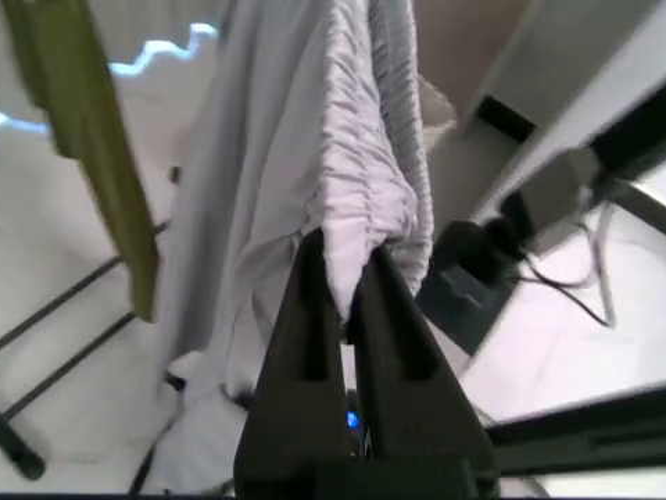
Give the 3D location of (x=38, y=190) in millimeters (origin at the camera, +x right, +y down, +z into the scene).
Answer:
(-800, -161, 1160)

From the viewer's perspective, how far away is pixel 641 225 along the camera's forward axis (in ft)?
5.382

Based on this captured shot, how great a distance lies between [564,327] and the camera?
4.446ft

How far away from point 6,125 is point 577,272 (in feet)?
5.990

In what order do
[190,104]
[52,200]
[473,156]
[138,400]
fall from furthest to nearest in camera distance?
[473,156]
[190,104]
[52,200]
[138,400]

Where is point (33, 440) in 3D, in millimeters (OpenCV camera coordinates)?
(-609, 390, 865)

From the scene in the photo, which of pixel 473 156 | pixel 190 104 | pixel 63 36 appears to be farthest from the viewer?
pixel 473 156

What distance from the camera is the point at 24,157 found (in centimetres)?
119.9

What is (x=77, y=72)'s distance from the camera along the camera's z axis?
1.194ft

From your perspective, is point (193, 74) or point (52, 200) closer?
point (52, 200)

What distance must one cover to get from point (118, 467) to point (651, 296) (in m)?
1.612

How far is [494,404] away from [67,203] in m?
1.259

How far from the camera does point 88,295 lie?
3.439ft

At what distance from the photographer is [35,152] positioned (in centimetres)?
121.7

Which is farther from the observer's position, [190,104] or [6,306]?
[190,104]

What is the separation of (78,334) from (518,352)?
112.9cm

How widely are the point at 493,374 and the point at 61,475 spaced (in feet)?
3.424

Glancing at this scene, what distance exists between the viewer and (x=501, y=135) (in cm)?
179.9

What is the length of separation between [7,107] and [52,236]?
43.5 centimetres

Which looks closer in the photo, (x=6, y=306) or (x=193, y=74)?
(x=6, y=306)

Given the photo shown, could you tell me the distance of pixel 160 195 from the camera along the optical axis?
49.48 inches

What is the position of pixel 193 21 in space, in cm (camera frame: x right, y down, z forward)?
(-51.0, -83.5, 160.7)

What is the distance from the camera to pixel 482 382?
122.2 cm
